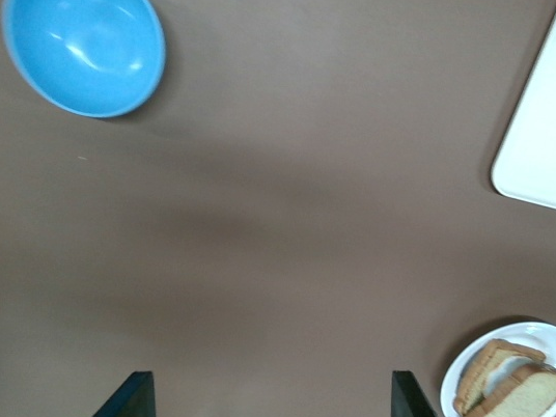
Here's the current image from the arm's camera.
Q1. Which one's further back, the spot at (530, 322) or the spot at (232, 52)?
A1. spot at (530, 322)

Q2. So how far is the spot at (232, 52) from the spot at (167, 149)? Report lengths in cm. Number only.
A2. 13.0

Q3. So how far away from us is the spot at (368, 320) in this picture? Report lengths in cm. Number only.
A3. 55.5

Q4. What is the distance between the spot at (267, 38) and the spot at (530, 322), measured point to point? Report lengths in cm. Number only.
A4. 54.5

Q5. How far off is the spot at (267, 38) from whoever took this picture? Report lengths in cm. Number only.
A5. 43.9

